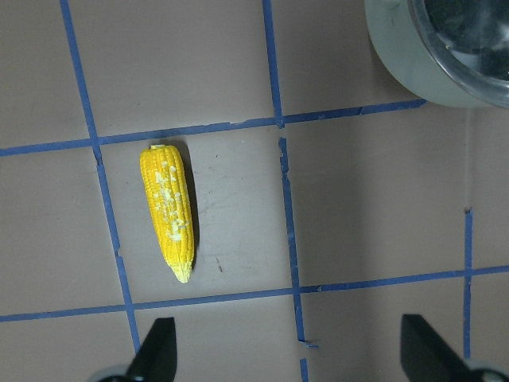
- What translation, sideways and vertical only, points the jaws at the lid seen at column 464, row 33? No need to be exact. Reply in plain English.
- 21 centimetres right and 20 centimetres up to line up with the lid seen at column 464, row 33.
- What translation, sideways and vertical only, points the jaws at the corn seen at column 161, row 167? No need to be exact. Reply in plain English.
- 13 centimetres left and 6 centimetres up to line up with the corn seen at column 161, row 167.
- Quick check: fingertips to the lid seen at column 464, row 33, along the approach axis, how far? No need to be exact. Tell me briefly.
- 27 centimetres from the fingertips.
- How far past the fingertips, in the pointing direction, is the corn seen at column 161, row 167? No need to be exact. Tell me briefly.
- The corn seen at column 161, row 167: 28 centimetres.
